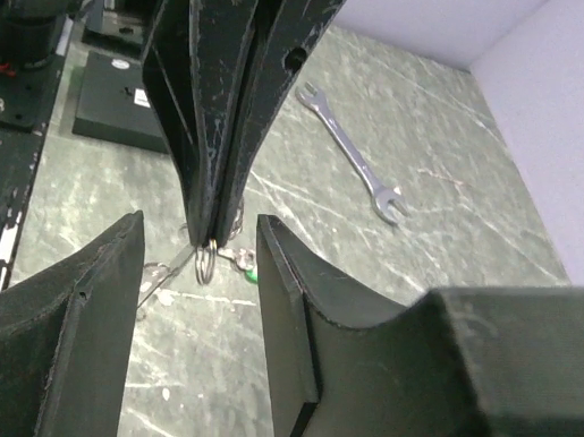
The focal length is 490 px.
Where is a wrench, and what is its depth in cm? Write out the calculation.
Position in the image: (386, 195)
Edges: (306, 83), (392, 207)
Size in pixels = √((392 − 306)² + (207 − 83)²) = 151 px
Actual size ≈ 20.4 cm
Depth = focal length × actual size / size in pixels = 490 × 20.4 / 151 = 66.2 cm
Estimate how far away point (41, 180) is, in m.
0.451
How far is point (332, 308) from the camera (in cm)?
7.5
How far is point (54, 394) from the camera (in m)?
0.067
